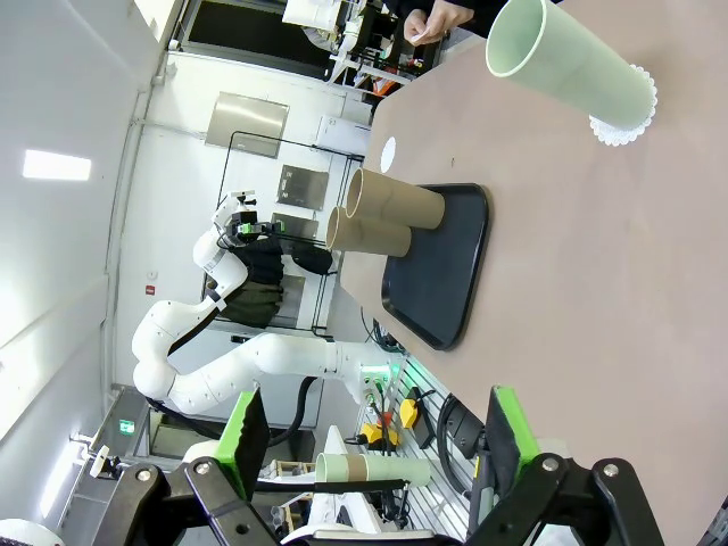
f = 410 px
please estimate depth for the surface at 146,157
A rough figure will do. Tell me briefly.
About 13 feet.
please estimate depth for the surface at 250,131
A rough figure will do. Tell me briefly.
About 14 feet.
please estimate depth for the surface at 315,204
A rough figure will do. Tell me briefly.
About 15 feet.
